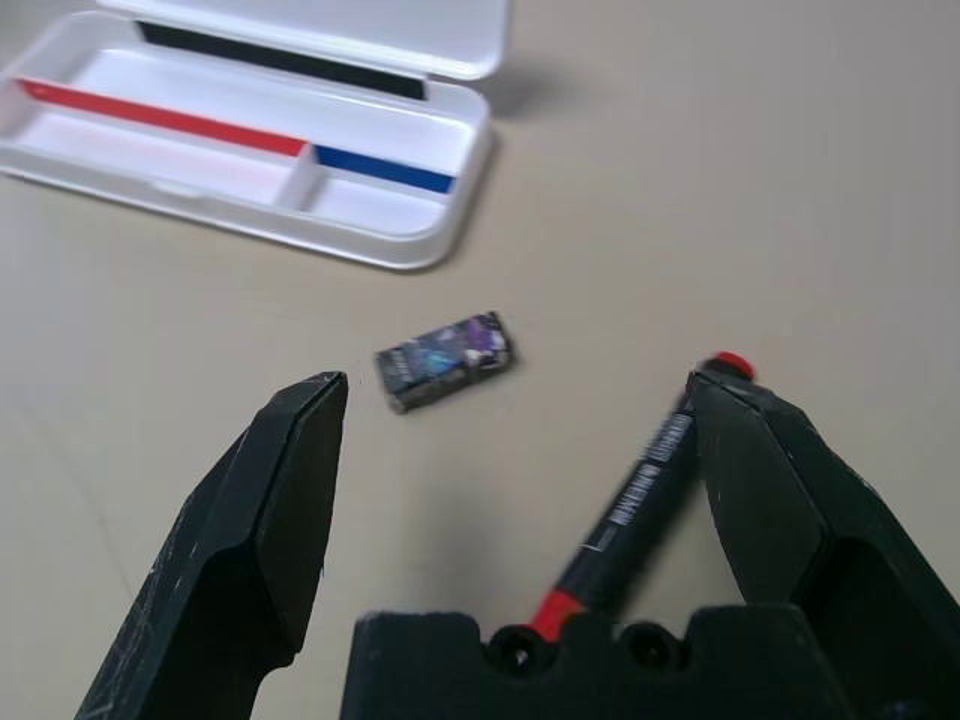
A grasp on the block requires a jaw opening of about 2.1 centimeters.
The segment joining the marker and the block has a length of 6.8 centimeters.
The longest side of the block is approximately 4.3 centimeters.
Between the block and the marker, the more distant from the lens is the block.
